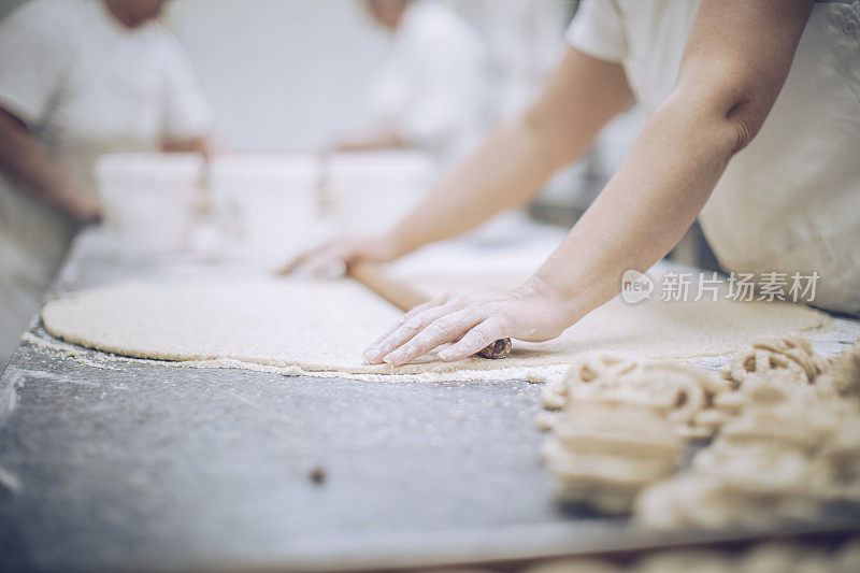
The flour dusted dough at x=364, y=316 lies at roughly 997 millimetres from the camera.
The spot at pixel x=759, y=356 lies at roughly 753 millimetres from the camera.
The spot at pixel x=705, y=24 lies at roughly 801 millimetres from the camera.
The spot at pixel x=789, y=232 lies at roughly 947 millimetres from the camera.
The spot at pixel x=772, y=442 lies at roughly 613 millimetres from the camera.
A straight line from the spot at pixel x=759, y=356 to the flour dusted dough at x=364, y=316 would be 460 millimetres long.
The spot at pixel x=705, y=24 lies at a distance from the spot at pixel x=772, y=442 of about 424 millimetres.
